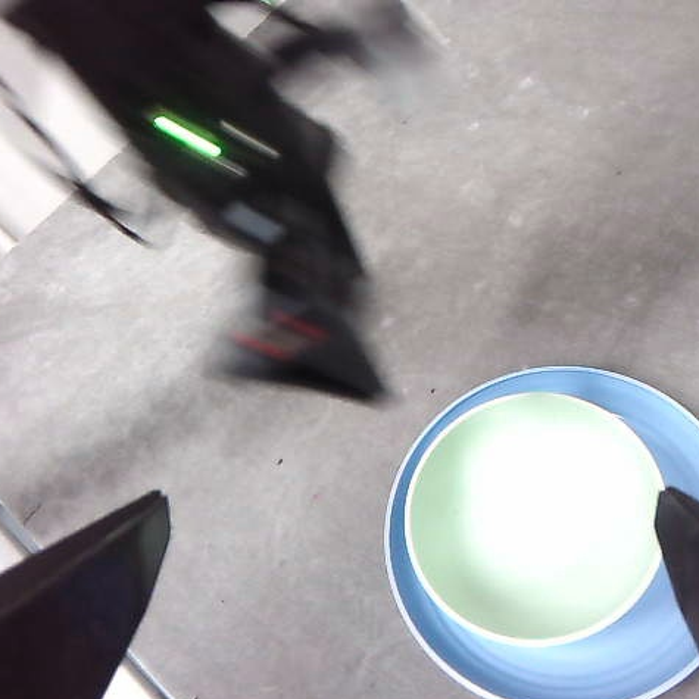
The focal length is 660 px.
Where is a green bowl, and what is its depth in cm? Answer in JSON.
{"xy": [533, 545], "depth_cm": 37.0}
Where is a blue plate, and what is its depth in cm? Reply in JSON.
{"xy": [637, 658], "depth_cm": 33.8}
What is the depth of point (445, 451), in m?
0.380
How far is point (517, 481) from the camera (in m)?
0.386
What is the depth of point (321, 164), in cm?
28.5
